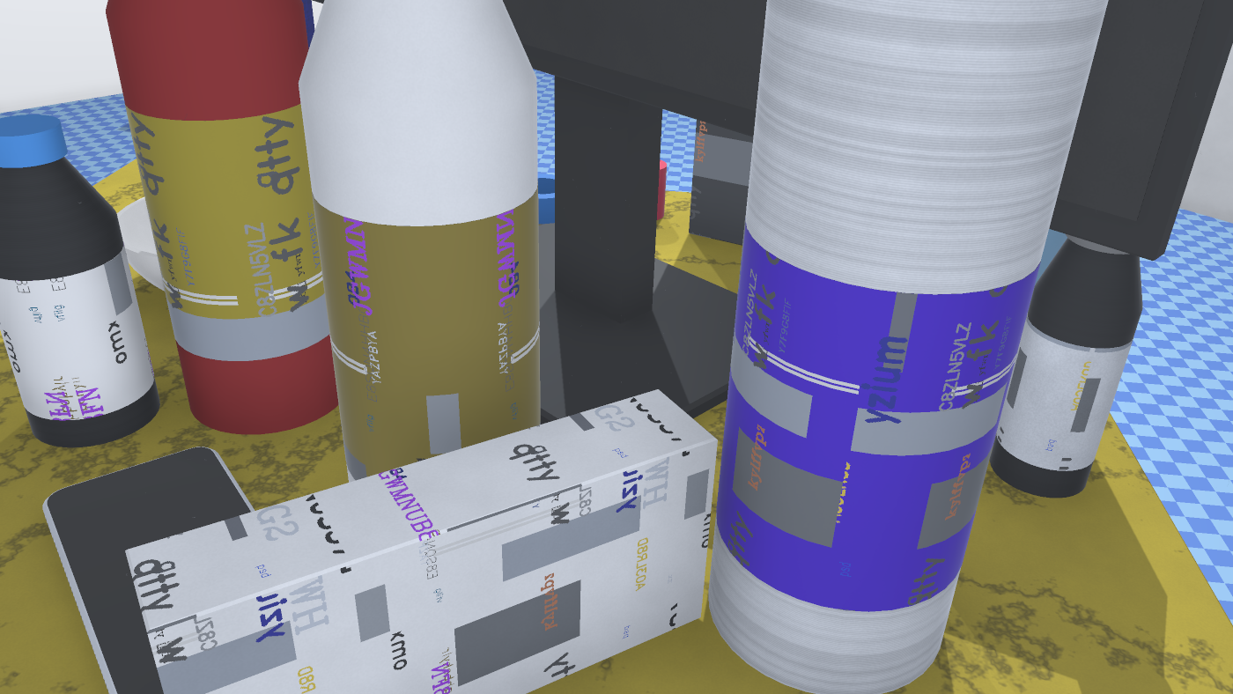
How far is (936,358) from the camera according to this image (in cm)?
28.1

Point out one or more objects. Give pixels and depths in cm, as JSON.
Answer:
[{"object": "bottle", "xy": [67, 296], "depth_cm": 42.6}]

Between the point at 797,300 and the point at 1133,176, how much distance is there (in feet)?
0.43

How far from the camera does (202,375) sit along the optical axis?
1.512 feet

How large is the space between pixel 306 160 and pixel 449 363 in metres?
0.15

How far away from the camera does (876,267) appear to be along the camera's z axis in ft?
0.88

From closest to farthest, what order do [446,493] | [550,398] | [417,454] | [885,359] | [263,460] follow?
[885,359] < [446,493] < [417,454] < [263,460] < [550,398]

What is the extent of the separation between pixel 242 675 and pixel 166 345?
31.3 centimetres

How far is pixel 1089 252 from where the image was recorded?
402 millimetres

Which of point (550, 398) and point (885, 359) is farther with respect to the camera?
point (550, 398)

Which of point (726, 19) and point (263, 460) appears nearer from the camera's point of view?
point (726, 19)

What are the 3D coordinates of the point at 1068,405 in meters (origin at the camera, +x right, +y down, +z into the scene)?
(0.190, 0.025, 0.425)

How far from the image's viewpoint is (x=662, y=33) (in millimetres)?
452

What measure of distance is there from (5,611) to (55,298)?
0.426 feet

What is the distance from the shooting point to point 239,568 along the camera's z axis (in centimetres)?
27.5

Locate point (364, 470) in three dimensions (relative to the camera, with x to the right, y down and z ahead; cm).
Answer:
(-9.3, 4.5, 37.0)

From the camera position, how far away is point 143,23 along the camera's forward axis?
1.251 ft

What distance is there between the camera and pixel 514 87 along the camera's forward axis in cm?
31.2
